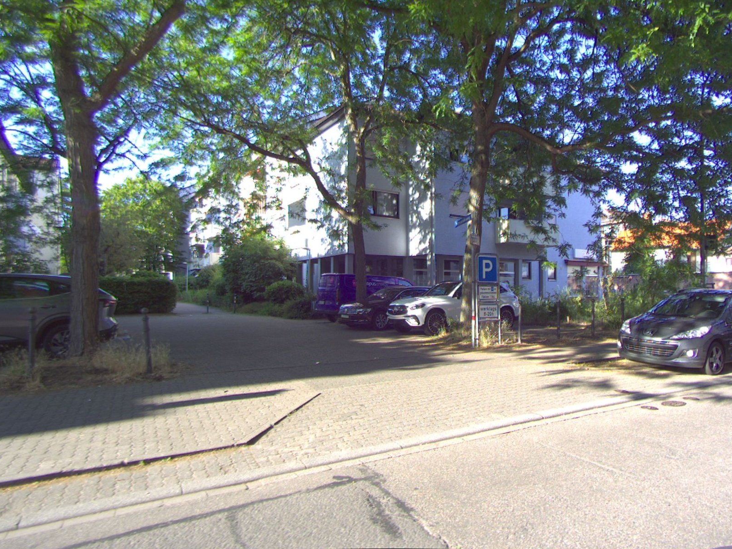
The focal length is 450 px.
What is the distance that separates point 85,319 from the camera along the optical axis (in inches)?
312

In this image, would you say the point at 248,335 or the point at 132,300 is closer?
the point at 248,335

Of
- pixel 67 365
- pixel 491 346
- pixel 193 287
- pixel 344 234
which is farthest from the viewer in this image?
pixel 193 287

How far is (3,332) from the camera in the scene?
831 centimetres

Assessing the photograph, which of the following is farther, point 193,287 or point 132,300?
point 193,287

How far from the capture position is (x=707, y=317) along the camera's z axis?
8.01m

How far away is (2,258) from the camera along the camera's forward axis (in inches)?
1125

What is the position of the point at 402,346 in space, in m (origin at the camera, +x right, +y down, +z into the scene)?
(0.87, 1.61, 10.48)

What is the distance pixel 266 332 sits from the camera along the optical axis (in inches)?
537

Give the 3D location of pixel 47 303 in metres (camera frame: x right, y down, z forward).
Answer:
(-5.80, 0.51, 8.66)

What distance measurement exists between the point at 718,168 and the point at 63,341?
14.2 m

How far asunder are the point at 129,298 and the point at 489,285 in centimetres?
1858

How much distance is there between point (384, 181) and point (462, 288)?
12.3 meters

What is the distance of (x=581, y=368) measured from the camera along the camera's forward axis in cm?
784

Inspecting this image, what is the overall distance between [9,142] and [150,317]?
784cm

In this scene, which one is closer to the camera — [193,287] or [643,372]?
[643,372]

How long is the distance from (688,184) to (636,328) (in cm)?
579

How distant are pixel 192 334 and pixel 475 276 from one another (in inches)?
316

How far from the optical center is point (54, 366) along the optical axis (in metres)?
7.32

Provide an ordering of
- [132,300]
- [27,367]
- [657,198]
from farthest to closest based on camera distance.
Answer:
[132,300]
[657,198]
[27,367]

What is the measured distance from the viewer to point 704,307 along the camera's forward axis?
8.39m

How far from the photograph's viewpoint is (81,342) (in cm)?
785

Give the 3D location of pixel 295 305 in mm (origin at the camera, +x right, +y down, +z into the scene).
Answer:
(-3273, 1406, 21457)
